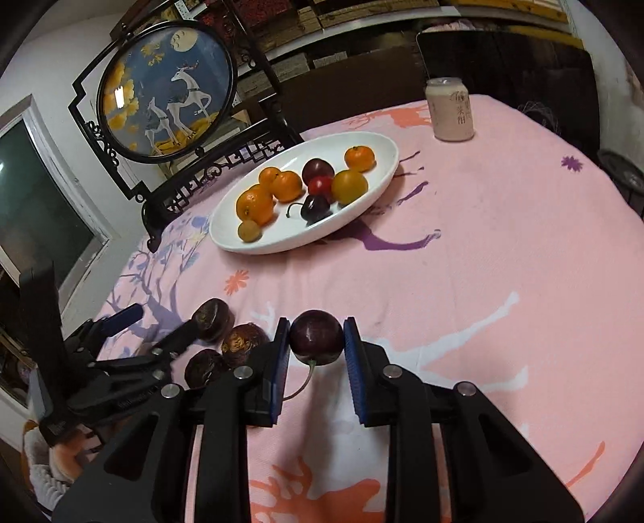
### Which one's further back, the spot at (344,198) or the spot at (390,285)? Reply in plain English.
As for the spot at (344,198) and the spot at (390,285), the farther away is the spot at (344,198).

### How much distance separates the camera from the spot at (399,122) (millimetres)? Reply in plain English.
The depth of the spot at (399,122) is 400 mm.

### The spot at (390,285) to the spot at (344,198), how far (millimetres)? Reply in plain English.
The spot at (344,198) lies at a distance from the spot at (390,285) of about 104 mm.

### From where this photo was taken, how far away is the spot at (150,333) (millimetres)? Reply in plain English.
The photo places the spot at (150,333) at a depth of 254 mm.

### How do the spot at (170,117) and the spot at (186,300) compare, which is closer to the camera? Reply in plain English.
When the spot at (170,117) and the spot at (186,300) are compared by distance to the camera, the closer is the spot at (186,300).

